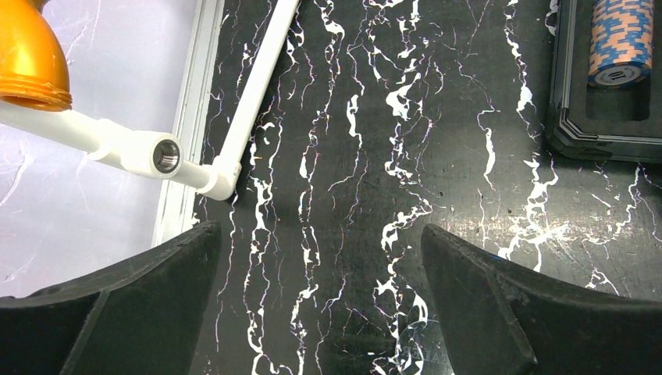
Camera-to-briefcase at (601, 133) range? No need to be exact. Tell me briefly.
Its depth is about 10 in.
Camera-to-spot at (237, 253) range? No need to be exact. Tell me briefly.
Its depth is about 16 in.
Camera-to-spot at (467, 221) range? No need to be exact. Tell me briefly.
Its depth is about 13 in.
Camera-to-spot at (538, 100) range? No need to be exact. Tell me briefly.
Its depth is about 13 in.
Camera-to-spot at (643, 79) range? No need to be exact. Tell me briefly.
Its depth is about 11 in.
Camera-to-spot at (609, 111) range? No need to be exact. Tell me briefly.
Its depth is about 11 in.
